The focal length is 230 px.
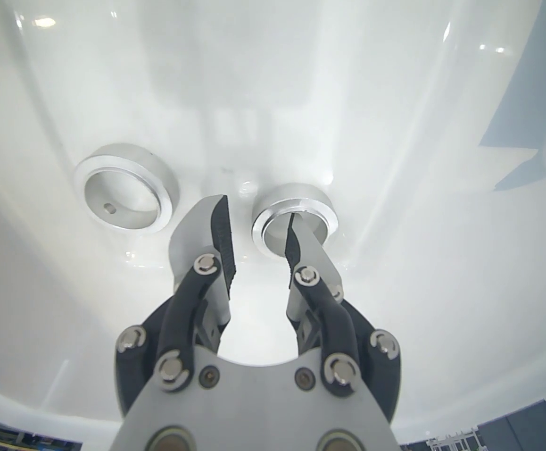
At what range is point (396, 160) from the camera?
4.70 inches

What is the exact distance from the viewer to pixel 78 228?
13.4 cm

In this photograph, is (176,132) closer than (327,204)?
Yes

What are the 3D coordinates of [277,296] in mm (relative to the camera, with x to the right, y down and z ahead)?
(3, 60, 193)

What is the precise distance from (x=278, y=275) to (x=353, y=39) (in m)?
0.146

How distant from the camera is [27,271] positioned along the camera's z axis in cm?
14.3

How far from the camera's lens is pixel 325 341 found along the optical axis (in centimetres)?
6.9

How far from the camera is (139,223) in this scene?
0.122 meters

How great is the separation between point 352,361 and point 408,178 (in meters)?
0.104

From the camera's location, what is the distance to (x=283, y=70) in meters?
0.089

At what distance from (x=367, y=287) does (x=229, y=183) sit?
14.5 centimetres

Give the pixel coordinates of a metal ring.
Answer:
[309, 202]

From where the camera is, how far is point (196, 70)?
3.41 inches

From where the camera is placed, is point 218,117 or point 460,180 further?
point 460,180

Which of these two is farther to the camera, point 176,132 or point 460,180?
point 460,180

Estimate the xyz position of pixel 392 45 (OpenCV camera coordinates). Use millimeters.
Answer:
(47, -71, 86)

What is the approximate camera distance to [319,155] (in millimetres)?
115

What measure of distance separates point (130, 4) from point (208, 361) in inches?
4.85
